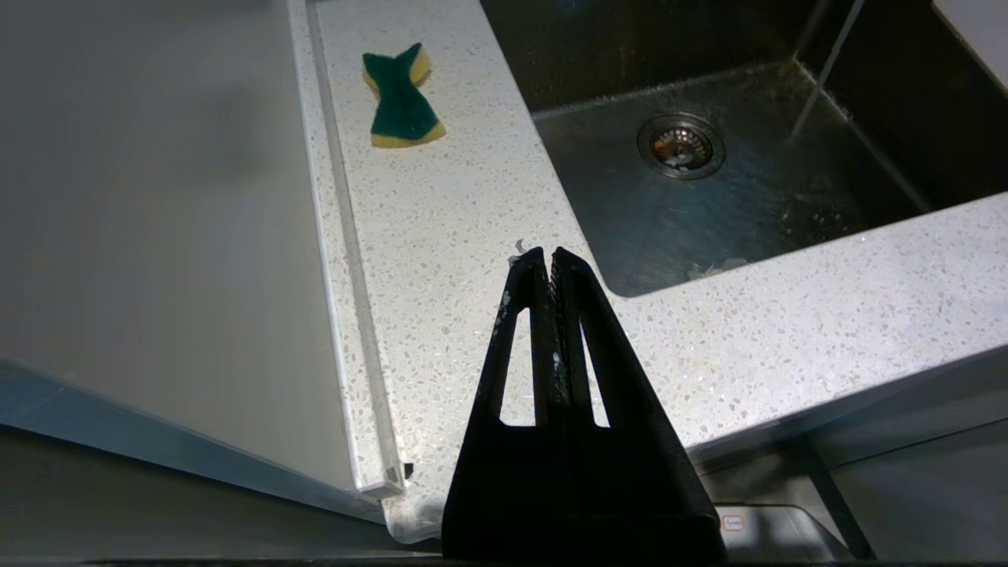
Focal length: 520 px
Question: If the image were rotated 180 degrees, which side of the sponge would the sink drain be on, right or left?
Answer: left

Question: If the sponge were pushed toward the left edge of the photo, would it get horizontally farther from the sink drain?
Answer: yes

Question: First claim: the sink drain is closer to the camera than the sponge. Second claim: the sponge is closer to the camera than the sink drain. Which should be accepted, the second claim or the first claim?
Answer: the second claim

